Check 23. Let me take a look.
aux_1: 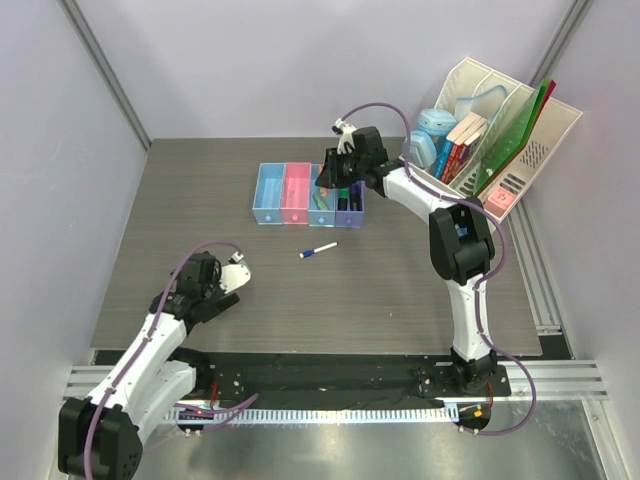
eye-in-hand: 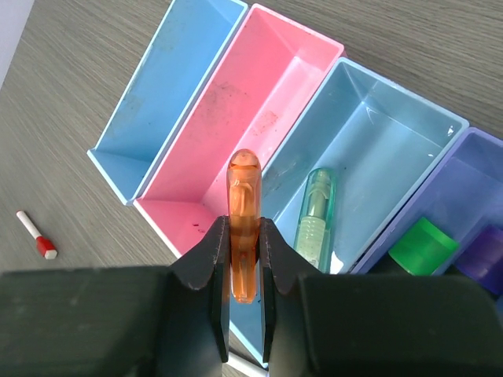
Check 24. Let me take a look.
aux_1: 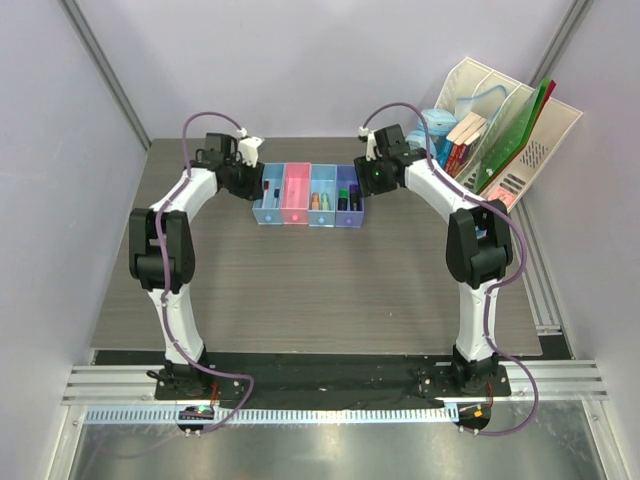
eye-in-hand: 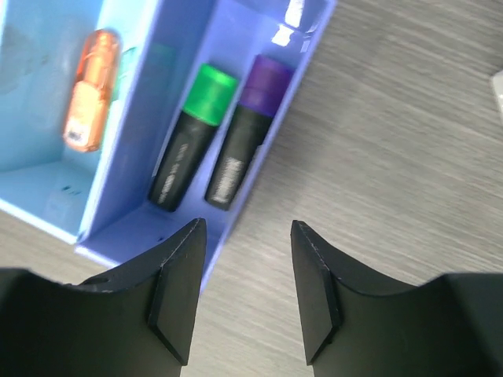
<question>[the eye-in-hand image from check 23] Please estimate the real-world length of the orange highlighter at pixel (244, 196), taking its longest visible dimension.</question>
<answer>6.3 cm</answer>
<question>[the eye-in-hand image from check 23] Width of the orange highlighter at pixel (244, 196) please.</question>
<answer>1.2 cm</answer>
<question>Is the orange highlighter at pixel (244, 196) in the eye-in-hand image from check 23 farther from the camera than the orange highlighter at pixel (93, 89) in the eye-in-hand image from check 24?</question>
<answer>no</answer>
